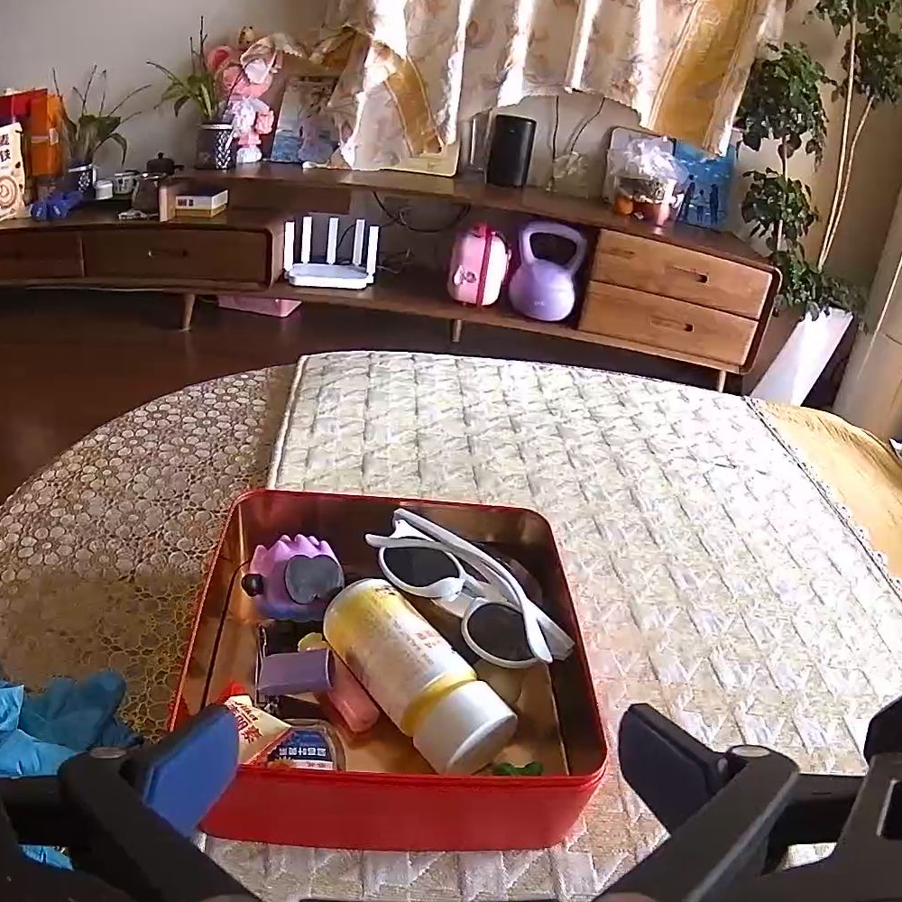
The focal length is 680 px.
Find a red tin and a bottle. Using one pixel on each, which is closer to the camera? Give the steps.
Red tin: at (392, 813), depth ≈ 26.2 cm
Bottle: at (415, 673), depth ≈ 30.5 cm
Comparison: 26.2 < 30.5
Closer: red tin
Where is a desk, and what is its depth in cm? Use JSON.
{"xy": [708, 529], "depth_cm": 51.6}
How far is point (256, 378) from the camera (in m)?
0.62
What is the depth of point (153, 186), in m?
1.54
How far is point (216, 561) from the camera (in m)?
0.33
